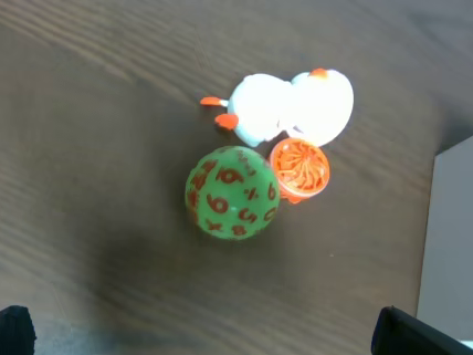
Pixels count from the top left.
Vertical direction only, in the image: which way is the white duck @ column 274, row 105 from the green ball, up or down?

Up

Are my jaws positioned on the right of the white duck? True or false?

False

Name the horizontal direction in the image that the green ball should be moved to align with the gripper.

Left

